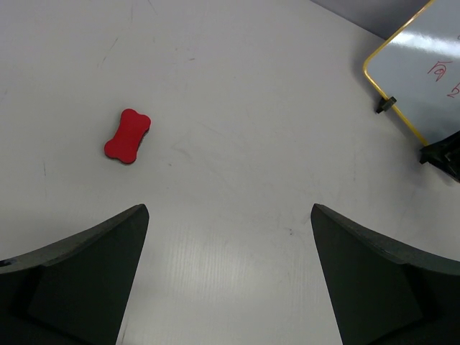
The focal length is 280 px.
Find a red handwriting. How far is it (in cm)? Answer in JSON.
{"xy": [438, 72], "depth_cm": 54.4}
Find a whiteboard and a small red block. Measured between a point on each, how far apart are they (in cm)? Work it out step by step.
Whiteboard: pixel (414, 68), depth ≈ 55.3 cm
Small red block: pixel (122, 147), depth ≈ 36.9 cm
Gap in the image plane ≈ 53.5 cm
Depth gap = 55.3 - 36.9 = 18.4 cm
Distance = √(gap in the image plane² + depth gap²) = √(53.5² + 18.4²) = 56.6 cm
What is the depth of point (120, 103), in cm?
38.8
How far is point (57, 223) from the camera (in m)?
0.33
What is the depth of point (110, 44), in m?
0.41
